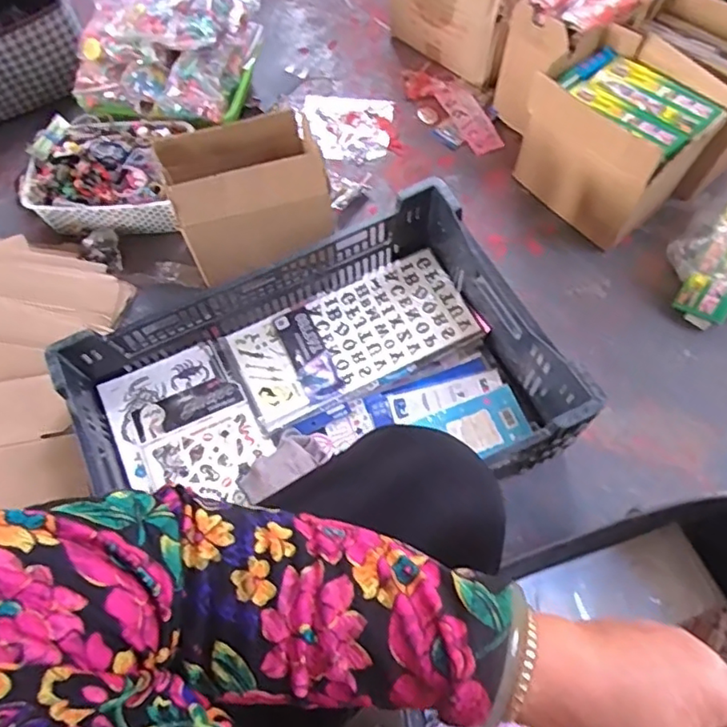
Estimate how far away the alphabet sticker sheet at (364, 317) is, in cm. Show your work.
Opposite edges: (293, 365), (456, 288)
Real span ≈ 27.4 cm
Span in the image = √((456 - 293)² + (365 - 288)²) = 180 px
Focal length ≈ 580 px
Distance = focal length · real span / span in the image = 580 · 27.4 / 180 = 88.3 cm
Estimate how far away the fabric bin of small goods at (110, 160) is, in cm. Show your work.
Opposite edges: (20, 202), (194, 128)
Real span ≈ 34.0 cm
Span in the image = √((194 - 20)² + (202 - 128)²) = 189 px
Distance = focal length · real span / span in the image = 580 · 34.0 / 189 = 104.3 cm
